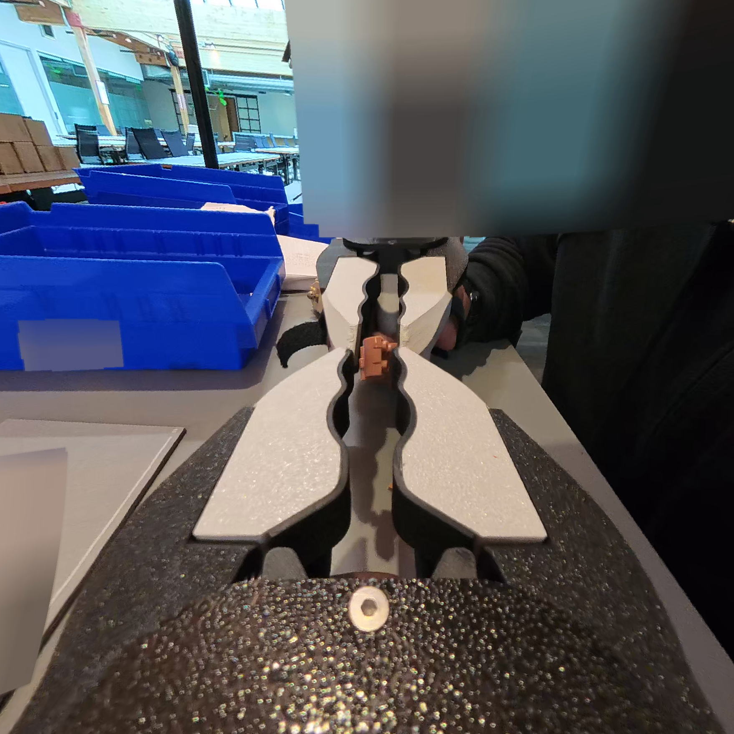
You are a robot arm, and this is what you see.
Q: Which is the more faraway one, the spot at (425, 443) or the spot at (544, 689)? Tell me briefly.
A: The spot at (425, 443) lies farther out.
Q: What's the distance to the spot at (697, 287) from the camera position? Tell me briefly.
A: Maybe 0.181 m.
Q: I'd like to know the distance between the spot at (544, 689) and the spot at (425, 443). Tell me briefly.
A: Roughly 0.048 m in a straight line.
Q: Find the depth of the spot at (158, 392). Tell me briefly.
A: Its depth is about 0.286 m.
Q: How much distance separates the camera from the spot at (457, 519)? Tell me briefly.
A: Close to 0.064 m.
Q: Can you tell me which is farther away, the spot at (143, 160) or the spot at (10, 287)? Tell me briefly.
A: It would be the spot at (143, 160).
